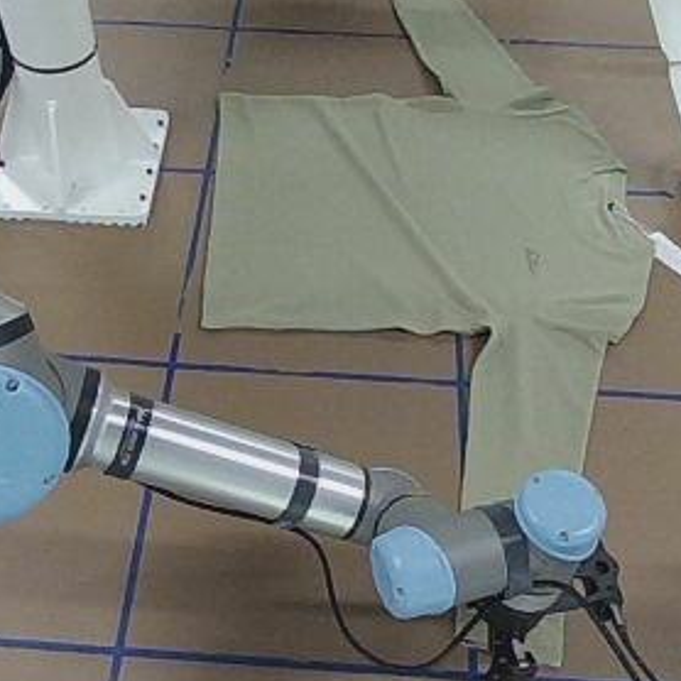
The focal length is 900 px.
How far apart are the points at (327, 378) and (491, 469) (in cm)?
25.1
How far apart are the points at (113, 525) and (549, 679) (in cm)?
54.1
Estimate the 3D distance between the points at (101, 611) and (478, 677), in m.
0.435
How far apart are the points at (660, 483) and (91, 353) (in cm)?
77.5
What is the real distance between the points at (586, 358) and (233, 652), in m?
0.632
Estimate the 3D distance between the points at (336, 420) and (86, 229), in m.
0.515
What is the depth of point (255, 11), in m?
1.743
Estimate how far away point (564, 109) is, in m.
1.568
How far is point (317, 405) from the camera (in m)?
1.217
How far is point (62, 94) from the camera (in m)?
1.301
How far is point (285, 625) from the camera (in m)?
1.036
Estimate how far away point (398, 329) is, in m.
1.283
